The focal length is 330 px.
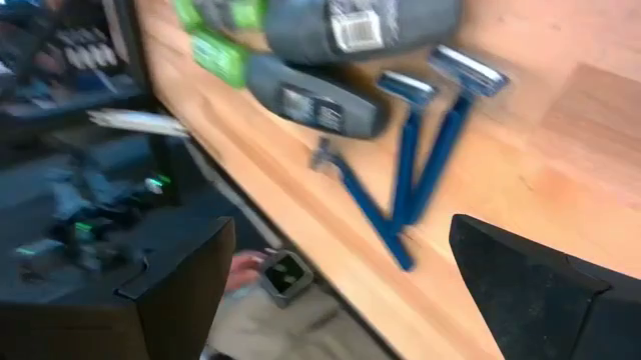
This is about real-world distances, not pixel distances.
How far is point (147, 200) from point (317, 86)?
64.3cm

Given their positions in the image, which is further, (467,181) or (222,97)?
(222,97)

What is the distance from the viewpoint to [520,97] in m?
0.145

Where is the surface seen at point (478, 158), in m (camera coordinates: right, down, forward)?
(0.084, -0.011, 0.171)

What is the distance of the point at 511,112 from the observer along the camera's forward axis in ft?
0.493

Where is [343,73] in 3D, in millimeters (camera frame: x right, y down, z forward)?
(16, -70, 219)

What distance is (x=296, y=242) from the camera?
373 mm

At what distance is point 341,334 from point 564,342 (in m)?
0.291

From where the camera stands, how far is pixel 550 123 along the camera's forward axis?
5.50 inches

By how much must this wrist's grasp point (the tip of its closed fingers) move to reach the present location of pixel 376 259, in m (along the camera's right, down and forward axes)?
(0.037, 0.049, 0.162)

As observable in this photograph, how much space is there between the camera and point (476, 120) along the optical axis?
16.4cm

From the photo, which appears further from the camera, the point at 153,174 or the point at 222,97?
the point at 153,174

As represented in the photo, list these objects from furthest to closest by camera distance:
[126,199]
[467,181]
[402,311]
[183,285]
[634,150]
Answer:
[126,199]
[402,311]
[467,181]
[634,150]
[183,285]

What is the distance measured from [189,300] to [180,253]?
0.037 feet

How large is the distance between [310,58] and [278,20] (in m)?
0.029

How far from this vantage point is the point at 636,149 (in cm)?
12.2

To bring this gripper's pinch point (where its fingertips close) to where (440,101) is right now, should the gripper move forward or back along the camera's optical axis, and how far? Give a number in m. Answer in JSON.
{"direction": "forward", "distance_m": 0.066}

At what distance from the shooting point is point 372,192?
0.801 feet

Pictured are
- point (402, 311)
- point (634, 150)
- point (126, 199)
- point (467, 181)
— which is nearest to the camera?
point (634, 150)

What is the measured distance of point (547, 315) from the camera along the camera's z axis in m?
0.068

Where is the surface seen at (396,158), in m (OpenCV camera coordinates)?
(0.050, -0.013, 0.213)

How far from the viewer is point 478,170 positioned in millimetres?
173

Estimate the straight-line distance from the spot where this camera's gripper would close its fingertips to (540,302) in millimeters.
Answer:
55

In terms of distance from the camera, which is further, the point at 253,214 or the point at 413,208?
the point at 253,214

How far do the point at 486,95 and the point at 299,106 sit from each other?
112mm

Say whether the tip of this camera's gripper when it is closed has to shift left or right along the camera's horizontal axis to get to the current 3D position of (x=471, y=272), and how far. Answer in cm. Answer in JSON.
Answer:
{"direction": "right", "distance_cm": 3.4}
